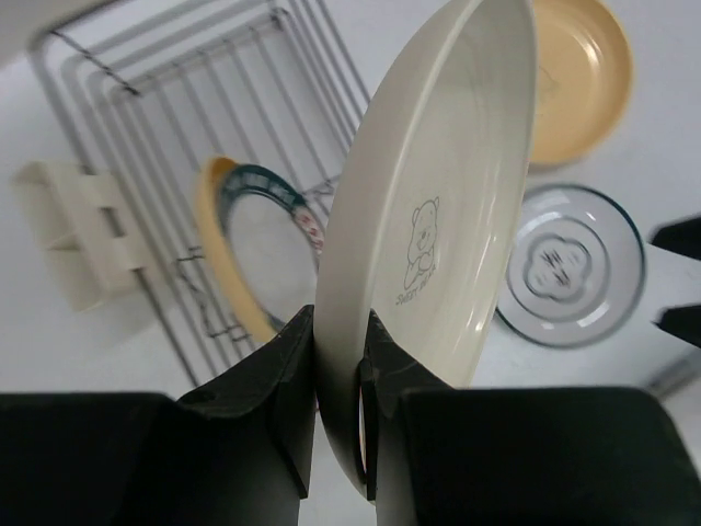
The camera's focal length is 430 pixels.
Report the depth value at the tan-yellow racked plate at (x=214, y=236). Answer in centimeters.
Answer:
28.7
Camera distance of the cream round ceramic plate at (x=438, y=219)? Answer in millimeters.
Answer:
199
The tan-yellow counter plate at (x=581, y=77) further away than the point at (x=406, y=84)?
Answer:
yes
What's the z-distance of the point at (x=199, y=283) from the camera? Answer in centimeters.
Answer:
48.0
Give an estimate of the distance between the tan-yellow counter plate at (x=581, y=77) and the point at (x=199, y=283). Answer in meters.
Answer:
0.485
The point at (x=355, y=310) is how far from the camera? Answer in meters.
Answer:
0.100
